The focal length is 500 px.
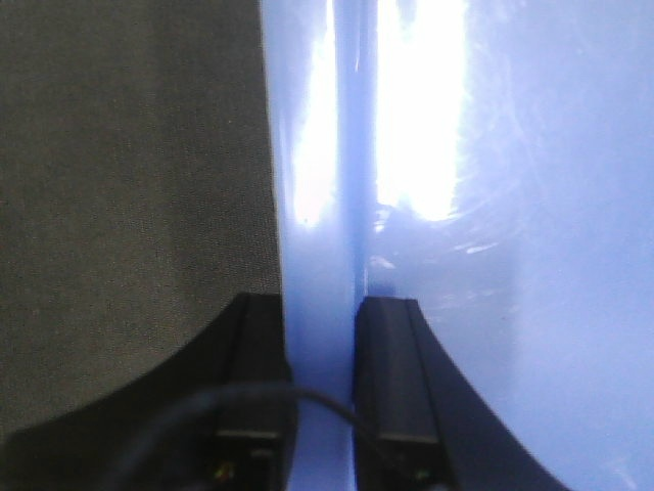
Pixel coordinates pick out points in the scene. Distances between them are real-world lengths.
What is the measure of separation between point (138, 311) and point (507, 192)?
0.797 feet

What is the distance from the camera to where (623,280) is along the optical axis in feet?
0.457

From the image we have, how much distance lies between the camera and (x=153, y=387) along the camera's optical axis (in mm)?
74

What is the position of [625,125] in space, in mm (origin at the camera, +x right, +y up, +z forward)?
(79, 25, 129)

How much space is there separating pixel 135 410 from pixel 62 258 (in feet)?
0.883

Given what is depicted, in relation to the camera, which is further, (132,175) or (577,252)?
(132,175)

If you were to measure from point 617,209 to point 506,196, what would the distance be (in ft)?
0.098

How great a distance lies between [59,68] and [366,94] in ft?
0.818

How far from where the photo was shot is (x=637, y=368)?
0.148 m

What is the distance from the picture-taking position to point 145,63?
0.308m

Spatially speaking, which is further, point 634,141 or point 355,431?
point 634,141

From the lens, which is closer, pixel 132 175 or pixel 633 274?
pixel 633 274

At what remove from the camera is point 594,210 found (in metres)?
0.133

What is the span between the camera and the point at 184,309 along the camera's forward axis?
308 mm

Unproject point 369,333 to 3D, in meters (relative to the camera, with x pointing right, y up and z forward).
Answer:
(0.011, -0.021, 0.097)

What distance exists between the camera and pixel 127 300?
307mm

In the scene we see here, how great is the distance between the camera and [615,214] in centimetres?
13.4
